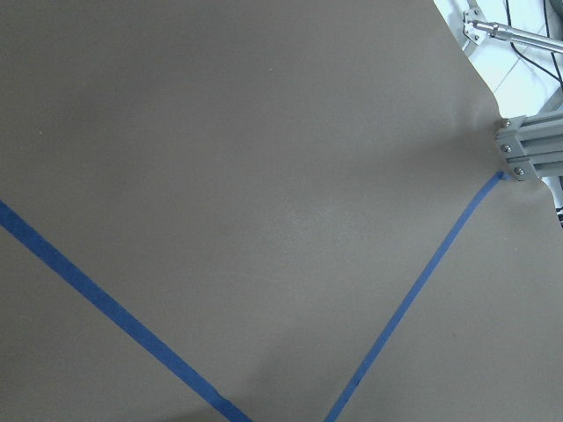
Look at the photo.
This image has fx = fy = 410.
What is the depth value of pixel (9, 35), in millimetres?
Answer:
239 millimetres
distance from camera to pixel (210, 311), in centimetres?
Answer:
29.3 centimetres
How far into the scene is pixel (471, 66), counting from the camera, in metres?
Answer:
0.425 metres
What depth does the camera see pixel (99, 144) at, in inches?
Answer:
10.3 inches
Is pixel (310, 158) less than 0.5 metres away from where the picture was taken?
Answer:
yes
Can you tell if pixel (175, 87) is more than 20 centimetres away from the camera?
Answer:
yes
